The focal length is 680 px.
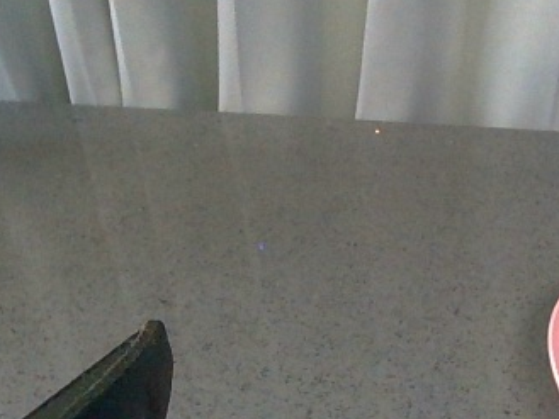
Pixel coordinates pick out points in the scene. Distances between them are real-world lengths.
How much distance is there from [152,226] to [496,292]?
11.34 inches

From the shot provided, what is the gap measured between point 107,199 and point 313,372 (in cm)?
29.3

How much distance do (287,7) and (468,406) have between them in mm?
450

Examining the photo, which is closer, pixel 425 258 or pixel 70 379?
pixel 70 379

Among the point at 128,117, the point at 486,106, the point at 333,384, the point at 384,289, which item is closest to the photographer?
the point at 333,384

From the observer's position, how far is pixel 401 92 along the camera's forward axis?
2.330 feet

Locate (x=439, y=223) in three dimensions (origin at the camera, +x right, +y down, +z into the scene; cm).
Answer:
(13.4, 1.1, 55.7)

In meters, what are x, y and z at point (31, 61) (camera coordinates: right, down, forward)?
(-0.277, -0.167, 0.810)

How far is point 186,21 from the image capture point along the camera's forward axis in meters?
0.740

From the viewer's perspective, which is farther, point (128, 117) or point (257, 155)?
point (128, 117)

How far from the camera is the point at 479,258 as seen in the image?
1.671ft

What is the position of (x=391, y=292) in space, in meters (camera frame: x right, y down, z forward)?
(0.081, 0.060, 0.484)

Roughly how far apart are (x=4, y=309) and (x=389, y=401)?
0.925 ft

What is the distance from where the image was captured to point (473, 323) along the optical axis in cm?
44.7

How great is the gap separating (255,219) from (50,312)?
0.577 ft

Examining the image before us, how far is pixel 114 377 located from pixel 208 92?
720 mm

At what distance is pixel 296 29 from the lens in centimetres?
70.2

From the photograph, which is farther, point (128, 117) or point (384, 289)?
point (128, 117)

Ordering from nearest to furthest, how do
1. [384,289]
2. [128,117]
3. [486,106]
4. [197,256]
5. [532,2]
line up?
[384,289]
[197,256]
[532,2]
[486,106]
[128,117]

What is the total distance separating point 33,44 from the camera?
800 millimetres

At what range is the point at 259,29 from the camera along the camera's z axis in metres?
0.699

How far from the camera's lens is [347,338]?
1.463 feet

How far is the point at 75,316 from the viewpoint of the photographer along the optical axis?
1.614 feet
